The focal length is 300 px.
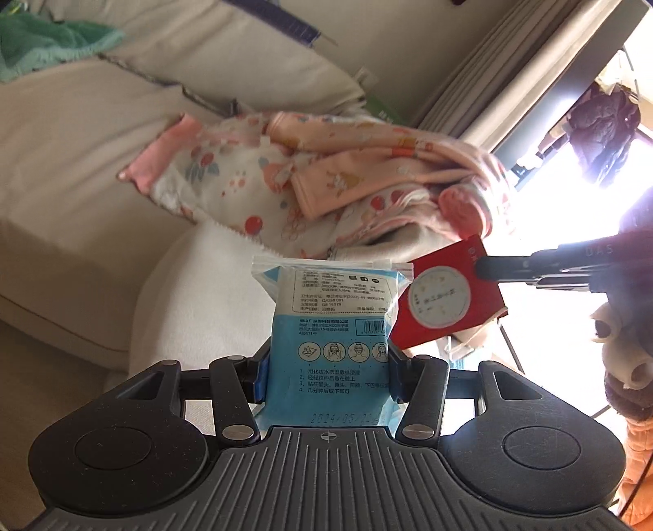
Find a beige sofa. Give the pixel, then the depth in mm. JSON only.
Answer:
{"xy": [82, 184], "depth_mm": 305}

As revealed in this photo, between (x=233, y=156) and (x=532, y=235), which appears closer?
(x=233, y=156)

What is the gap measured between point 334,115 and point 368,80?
1.180 feet

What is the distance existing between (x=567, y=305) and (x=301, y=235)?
7.913 feet

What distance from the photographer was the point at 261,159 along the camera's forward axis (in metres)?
0.454

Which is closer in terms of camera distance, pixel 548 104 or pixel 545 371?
pixel 548 104

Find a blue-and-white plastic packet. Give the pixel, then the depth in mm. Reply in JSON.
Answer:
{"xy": [333, 326], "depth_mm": 116}

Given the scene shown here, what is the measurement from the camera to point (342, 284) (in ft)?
0.412

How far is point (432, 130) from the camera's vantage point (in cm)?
78.2

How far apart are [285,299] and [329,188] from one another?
0.322 meters

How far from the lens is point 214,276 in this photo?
0.282 meters

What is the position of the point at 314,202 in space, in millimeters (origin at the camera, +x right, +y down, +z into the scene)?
(-18, -91, 406)

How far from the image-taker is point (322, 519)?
3.8cm

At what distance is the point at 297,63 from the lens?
27.00 inches

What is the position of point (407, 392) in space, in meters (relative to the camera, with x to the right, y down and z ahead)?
(0.028, 0.043, 0.098)

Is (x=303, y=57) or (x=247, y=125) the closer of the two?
(x=247, y=125)

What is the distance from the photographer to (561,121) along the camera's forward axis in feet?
4.436

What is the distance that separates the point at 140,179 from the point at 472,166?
500 mm

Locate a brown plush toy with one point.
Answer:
(629, 351)

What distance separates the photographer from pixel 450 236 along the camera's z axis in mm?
400
